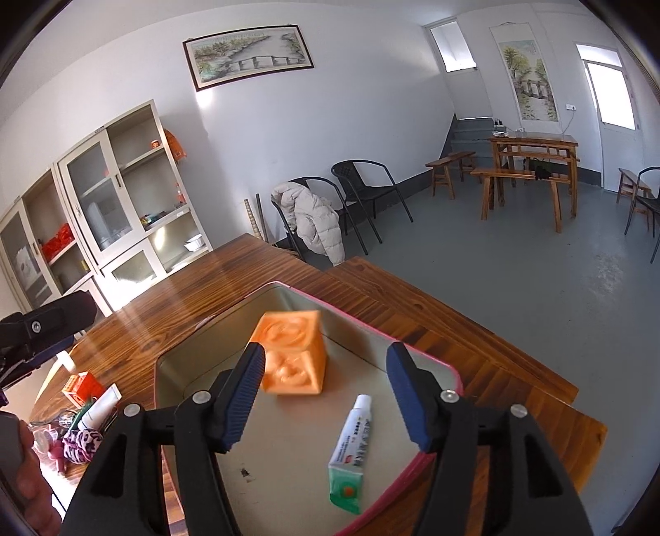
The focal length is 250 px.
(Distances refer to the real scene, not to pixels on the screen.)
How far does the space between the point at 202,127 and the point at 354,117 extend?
1604 mm

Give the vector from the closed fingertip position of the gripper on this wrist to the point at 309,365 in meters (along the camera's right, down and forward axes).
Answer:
(-0.013, 0.031, 0.068)

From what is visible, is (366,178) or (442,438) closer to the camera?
(442,438)

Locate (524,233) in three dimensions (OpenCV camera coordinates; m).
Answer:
(1.633, -0.389, 1.569)

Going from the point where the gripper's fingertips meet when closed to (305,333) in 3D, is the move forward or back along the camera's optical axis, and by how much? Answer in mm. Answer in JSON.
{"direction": "forward", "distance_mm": 79}

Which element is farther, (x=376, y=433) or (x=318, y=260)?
(x=318, y=260)

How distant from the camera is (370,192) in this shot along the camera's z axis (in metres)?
2.318

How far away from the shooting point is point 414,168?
3005 mm

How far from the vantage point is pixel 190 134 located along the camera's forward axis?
1602 mm

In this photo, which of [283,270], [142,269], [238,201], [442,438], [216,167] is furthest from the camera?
[238,201]

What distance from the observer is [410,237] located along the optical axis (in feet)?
6.903

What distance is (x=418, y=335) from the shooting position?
23.5 centimetres

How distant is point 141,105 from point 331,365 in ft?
6.260

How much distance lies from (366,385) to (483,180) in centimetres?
381.1

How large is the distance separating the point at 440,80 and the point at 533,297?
3986 mm

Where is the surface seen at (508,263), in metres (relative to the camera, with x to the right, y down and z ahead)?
(1.238, -0.123, 1.374)

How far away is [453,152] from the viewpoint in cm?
337.3

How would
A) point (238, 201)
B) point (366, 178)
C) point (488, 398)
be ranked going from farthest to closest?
point (366, 178) → point (238, 201) → point (488, 398)

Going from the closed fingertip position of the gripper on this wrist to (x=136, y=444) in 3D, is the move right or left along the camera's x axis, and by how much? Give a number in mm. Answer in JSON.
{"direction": "left", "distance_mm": 53}

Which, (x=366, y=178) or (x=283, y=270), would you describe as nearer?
(x=283, y=270)

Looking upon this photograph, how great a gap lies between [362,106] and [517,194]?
2088mm

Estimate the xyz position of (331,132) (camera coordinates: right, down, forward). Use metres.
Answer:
(0.073, -1.522, 2.266)

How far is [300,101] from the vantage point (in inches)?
78.72

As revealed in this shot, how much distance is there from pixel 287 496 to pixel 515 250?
6.445 feet

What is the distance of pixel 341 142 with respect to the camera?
236.3cm

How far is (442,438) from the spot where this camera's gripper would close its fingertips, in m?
0.081

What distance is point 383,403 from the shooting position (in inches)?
7.20
